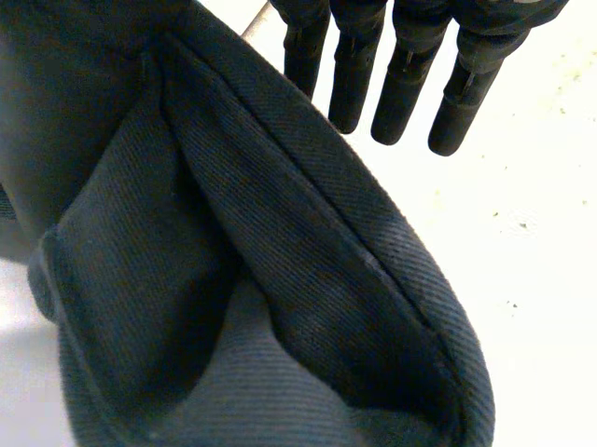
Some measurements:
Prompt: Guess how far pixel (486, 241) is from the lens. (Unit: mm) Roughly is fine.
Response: about 554 millimetres

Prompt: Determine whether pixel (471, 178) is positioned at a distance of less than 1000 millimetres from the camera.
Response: yes

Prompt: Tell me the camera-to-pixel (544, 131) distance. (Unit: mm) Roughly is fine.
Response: about 533 millimetres

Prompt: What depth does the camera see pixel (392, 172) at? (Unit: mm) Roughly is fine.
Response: about 641 millimetres

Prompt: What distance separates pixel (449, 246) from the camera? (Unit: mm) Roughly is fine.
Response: about 580 millimetres

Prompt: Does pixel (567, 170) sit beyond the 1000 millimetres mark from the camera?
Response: no

